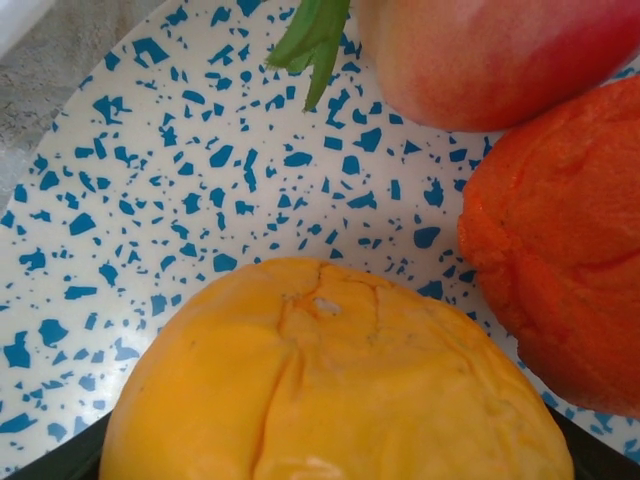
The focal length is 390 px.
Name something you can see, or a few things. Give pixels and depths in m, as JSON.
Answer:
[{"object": "plate", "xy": [150, 200], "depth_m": 0.103}, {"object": "yellow fruit", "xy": [330, 380], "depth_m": 0.055}]

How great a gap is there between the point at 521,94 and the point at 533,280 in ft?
0.110

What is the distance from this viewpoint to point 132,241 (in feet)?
0.338

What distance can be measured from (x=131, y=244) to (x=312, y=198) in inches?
1.95

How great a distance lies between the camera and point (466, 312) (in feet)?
0.332

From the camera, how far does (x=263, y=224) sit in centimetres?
10.3

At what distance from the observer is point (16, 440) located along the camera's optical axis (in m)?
0.098

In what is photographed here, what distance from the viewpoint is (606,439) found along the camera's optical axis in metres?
0.099

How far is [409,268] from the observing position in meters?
0.102

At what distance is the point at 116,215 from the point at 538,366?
0.105 m

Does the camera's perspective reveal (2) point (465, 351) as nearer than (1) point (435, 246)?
Yes

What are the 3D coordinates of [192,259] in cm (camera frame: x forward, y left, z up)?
(10.3, 3.5, -0.5)

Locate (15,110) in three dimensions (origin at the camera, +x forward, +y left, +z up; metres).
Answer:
(0.111, 0.088, 0.037)

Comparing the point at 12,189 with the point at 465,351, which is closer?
the point at 465,351

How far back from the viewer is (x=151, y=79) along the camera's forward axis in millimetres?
100

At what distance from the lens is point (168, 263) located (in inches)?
4.06
